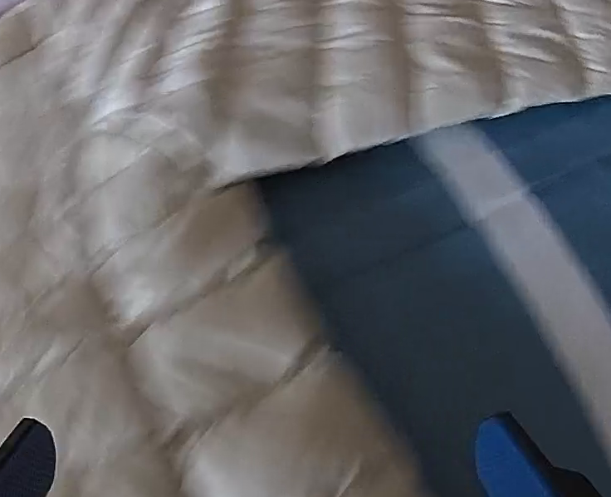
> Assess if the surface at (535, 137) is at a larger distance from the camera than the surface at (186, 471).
yep
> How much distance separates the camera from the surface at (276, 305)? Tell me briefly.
Its depth is about 198 mm.
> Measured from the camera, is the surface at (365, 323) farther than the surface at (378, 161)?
nope
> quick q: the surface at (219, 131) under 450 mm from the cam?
yep
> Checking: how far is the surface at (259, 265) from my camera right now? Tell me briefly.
About 208 mm.
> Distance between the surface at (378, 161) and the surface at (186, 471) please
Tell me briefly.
It comes to 161 mm.
